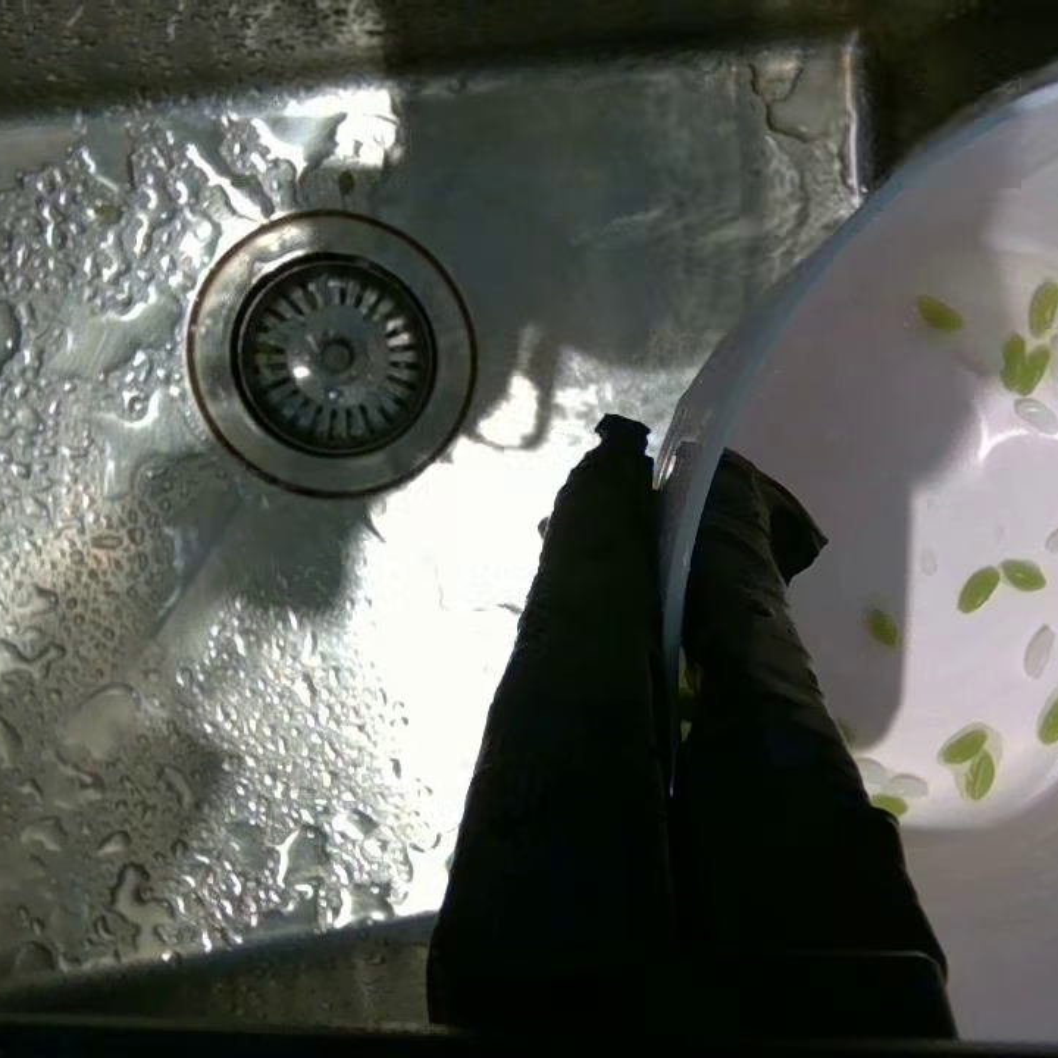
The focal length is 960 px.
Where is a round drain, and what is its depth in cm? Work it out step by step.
Pixel: (332, 332)
Edge pixels: (188, 354), (473, 354)
Span in the image = 473 − 188 = 285 px
True span ≈ 11.2 cm
Distance from the camera = focal length × true span / span in the image = 960 × 11.2 / 285 = 37.7 cm
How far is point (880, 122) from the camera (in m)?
0.374
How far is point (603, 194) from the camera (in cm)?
37.9
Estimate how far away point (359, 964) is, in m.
0.450
